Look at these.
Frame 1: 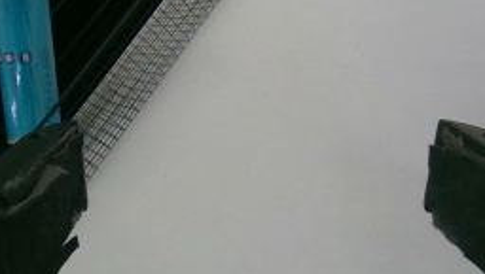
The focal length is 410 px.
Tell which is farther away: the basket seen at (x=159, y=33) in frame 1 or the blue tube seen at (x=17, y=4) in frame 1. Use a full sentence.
When the basket seen at (x=159, y=33) in frame 1 and the blue tube seen at (x=17, y=4) in frame 1 are compared by camera distance, the farther is the basket.
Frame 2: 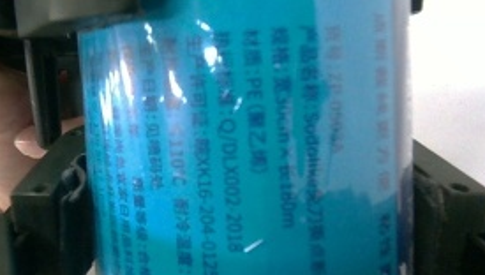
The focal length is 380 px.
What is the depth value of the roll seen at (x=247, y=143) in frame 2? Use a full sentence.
The z-distance from the camera to the roll seen at (x=247, y=143) in frame 2 is 5 cm.
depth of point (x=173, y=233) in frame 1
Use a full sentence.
Relative to the camera, point (x=173, y=233) in frame 1 sits at a depth of 31 cm.
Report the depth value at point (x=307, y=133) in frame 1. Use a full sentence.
From where the picture was taken, point (x=307, y=133) in frame 1 is about 28 cm away.
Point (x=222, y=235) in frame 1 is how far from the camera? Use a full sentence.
Looking through the camera, point (x=222, y=235) in frame 1 is about 28 cm away.
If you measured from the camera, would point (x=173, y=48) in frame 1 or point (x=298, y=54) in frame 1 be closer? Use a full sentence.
Looking at point (x=173, y=48) in frame 1 and point (x=298, y=54) in frame 1, the camera sits closer to point (x=298, y=54) in frame 1.
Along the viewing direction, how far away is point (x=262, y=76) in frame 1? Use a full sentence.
Looking through the camera, point (x=262, y=76) in frame 1 is about 35 cm away.
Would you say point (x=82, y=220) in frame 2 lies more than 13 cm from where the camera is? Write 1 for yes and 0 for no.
0
